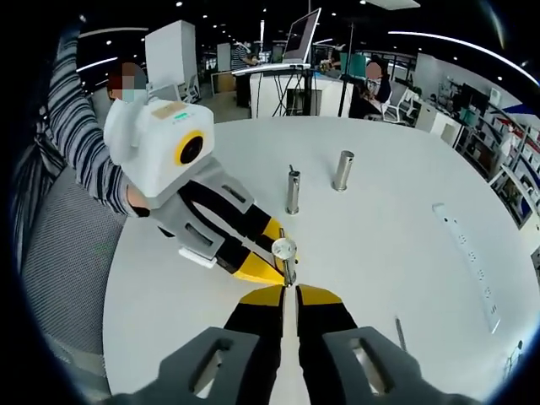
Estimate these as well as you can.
range to the spot at pixel (x=266, y=89):
164.0 cm
the spot at pixel (x=392, y=191)/the spot at pixel (x=153, y=155) closer to camera:
the spot at pixel (x=153, y=155)
distance camera to the spot at pixel (x=322, y=166):
32.4 cm
